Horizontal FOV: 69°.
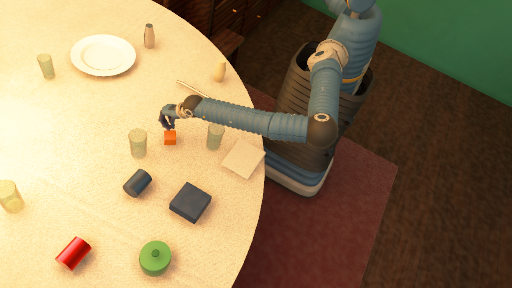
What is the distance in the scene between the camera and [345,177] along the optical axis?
267.3 centimetres

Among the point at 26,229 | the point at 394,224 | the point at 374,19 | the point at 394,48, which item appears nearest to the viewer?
the point at 26,229

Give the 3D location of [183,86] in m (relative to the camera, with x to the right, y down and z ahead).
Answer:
(-0.360, -0.285, 1.837)

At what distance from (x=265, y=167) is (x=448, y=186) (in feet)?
4.91

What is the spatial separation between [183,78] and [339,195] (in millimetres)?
1363

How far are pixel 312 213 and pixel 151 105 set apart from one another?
1286mm

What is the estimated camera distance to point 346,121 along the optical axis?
1954mm

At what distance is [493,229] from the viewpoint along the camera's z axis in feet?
8.89

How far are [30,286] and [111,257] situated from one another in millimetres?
251

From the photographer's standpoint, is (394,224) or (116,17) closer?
(116,17)

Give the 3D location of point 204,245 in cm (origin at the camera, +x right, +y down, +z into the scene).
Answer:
(-19.4, 38.1, 139.1)

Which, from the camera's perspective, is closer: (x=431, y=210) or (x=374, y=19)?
(x=374, y=19)

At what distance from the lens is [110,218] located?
1374 mm

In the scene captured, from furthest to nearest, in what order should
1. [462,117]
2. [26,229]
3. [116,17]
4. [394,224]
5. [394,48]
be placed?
[394,48] > [462,117] > [394,224] > [116,17] > [26,229]

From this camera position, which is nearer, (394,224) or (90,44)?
(90,44)

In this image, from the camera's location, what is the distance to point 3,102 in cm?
156.2

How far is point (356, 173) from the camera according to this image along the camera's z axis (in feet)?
8.91

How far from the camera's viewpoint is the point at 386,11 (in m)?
3.59

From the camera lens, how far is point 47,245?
127.2 centimetres

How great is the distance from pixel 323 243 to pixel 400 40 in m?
2.40

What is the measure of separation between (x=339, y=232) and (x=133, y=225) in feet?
4.77

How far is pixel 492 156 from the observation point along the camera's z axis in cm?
317.0

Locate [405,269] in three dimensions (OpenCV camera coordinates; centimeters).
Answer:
(95.5, 80.1, 236.4)
